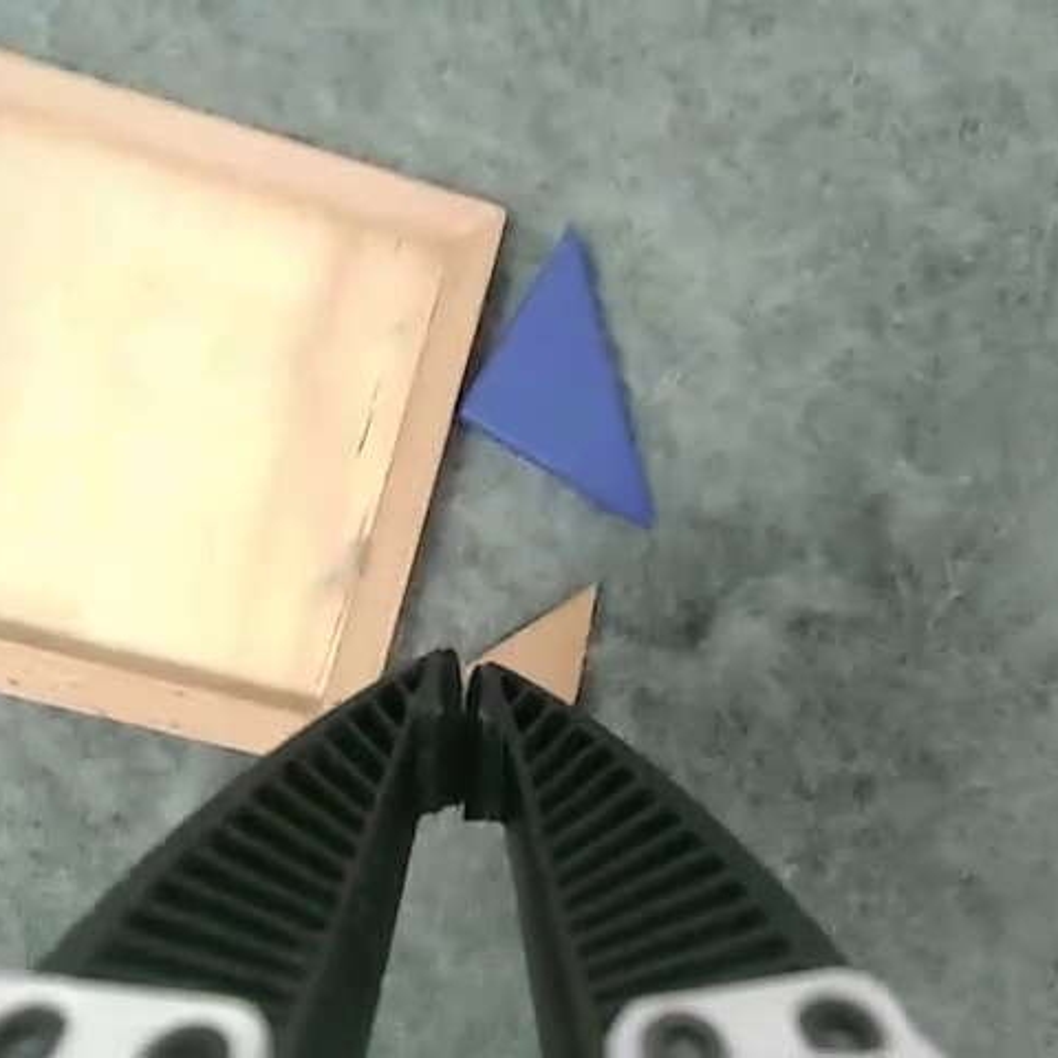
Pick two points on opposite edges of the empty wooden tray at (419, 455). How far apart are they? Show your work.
Physical span ≈ 12.2 cm
Edges: (44, 701), (202, 114)
Span in the image = √((202 − 44)² + (701 − 114)²) = 608 px
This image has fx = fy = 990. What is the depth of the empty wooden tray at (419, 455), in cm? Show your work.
Distance from the camera = focal length × physical span / span in the image = 990 × 12.2 / 608 = 19.9 cm
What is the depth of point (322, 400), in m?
0.209
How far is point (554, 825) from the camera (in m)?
0.103
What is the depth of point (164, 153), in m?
0.203
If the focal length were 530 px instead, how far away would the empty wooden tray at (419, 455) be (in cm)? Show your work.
Distance from the camera = focal length × physical span / span in the image = 530 × 12.2 / 608 = 10.6 cm
